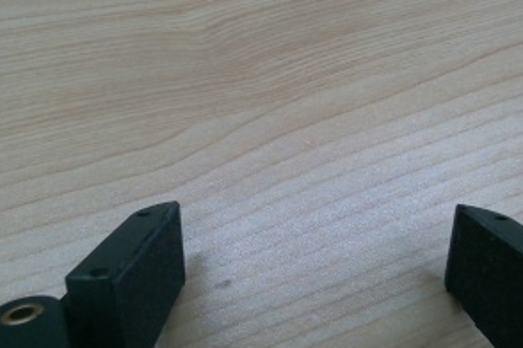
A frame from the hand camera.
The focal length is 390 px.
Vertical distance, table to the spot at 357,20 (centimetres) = 0
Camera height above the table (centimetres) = 11
